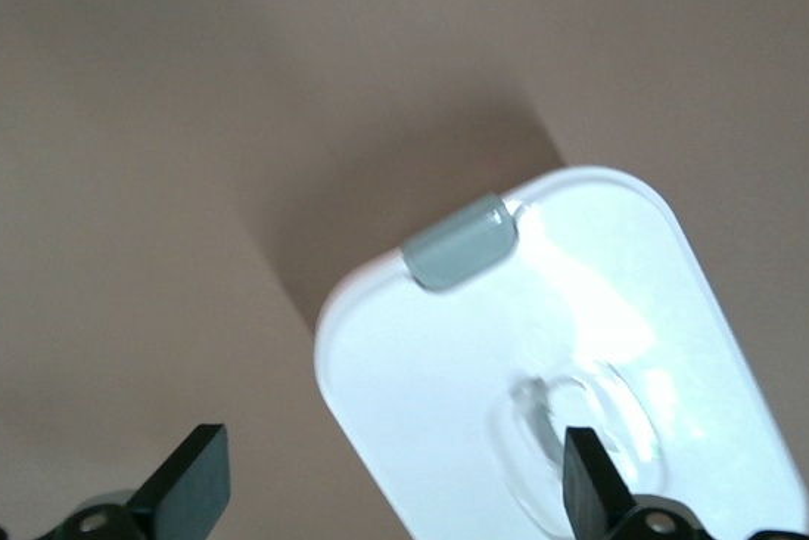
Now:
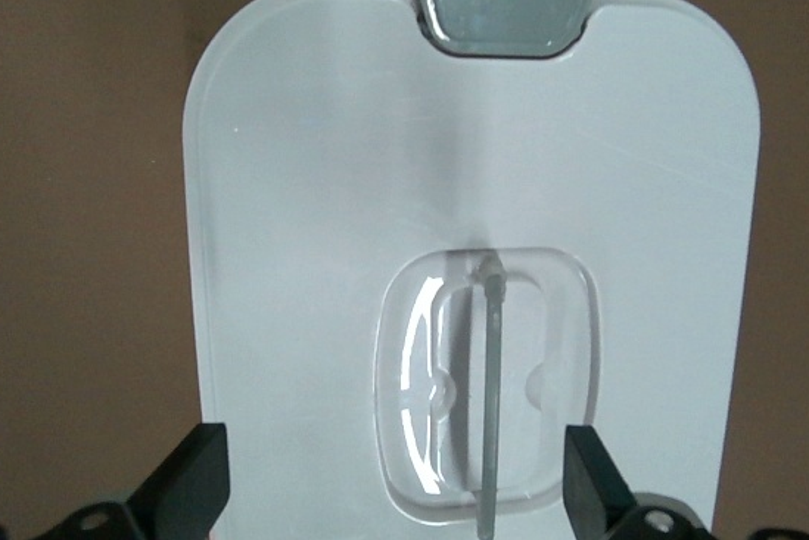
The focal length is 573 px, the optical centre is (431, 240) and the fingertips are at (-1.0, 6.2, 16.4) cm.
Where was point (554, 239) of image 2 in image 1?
[569, 352]
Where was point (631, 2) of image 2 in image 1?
[538, 195]
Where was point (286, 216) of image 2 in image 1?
[404, 421]
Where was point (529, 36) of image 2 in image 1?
[486, 253]
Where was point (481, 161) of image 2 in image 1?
[498, 334]
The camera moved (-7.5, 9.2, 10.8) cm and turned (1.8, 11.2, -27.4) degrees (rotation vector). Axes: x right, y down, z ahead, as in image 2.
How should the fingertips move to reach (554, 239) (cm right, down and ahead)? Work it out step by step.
In image 1: (569, 352)
Lens distortion: small
With the camera's turn undone = (569, 352) rotated by (-1.8, -11.2, 27.4) degrees = (389, 393)
Disparity in x = 389 - 554 = -165 px
Pixels from centre = 389 - 431 = -42 px
Depth = (focal length * move right - pixels from centre * move ahead) / disparity = (573 * (-7.5) - (-42) * 10.8) / (-165) = (-4297.5 - (-453.6)) / (-165) = -3843.9 / (-165) = 23.3 cm
Right of the camera = (x - centre x) * depth / focal length = (554 - 431) * 23.3 / 573 = 5.0 cm
Down from the camera = (y - centre y) * depth / focal length = (239 - 240) * 23.3 / 573 = 0.0 cm
From the fingertips = (right, down, depth) - fingertips = (5.0, 0.0, 23.3) - (-1.0, 6.2, 16.4) = (6.0, -6.2, 6.9) cm
Is that point where the fingertips would close? no
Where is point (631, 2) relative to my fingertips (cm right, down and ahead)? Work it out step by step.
In image 1: (538, 195)
Lens distortion: small
With the camera's turn undone = (538, 195) rotated by (-1.8, -11.2, 27.4) degrees = (433, 240)
Disparity in y = 240 - 2 = 238 px
Pixels from centre = 240 - 240 = 0 px
Depth = (focal length * move down - pixels from centre * move ahead) / disparity = (573 * 9.2 - 0 * 10.8) / 238 = (5271.6 - 0) / 238 = 5271.6 / 238 = 22.1 cm
Right of the camera = (x - centre x) * depth / focal length = (631 - 431) * 22.1 / 573 = 7.7 cm
Down from the camera = (y - centre y) * depth / focal length = (2 - 240) * 22.1 / 573 = -9.2 cm
From the fingertips = (right, down, depth) - fingertips = (7.7, -9.2, 22.1) - (-1.0, 6.2, 16.4) = (8.7, -15.4, 5.7) cm
Is that point where the fingertips would close? no
